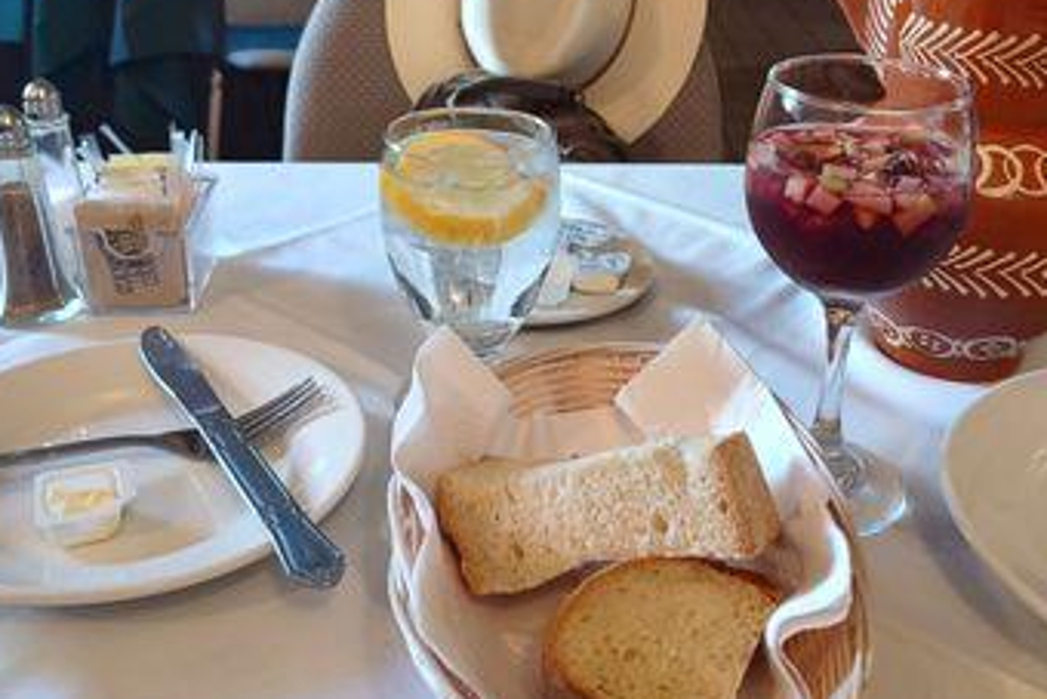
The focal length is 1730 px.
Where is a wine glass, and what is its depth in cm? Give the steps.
Pixel: (857, 214)
Edges: (857, 528), (863, 60)
Apparent size = √((863 - 857)² + (528 - 60)²) = 468 px
Physical size ≈ 17.0 cm
Distance from the camera = focal length · physical size / apparent size = 1730 · 17.0 / 468 = 62.8 cm
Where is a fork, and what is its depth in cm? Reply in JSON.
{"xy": [69, 448], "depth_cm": 62.6}
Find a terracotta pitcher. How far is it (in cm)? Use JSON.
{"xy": [1026, 130], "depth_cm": 69.5}
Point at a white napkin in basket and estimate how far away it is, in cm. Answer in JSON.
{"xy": [515, 626], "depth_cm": 54.6}
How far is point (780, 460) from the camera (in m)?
0.571
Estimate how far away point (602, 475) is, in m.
0.554
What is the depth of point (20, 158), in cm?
74.5
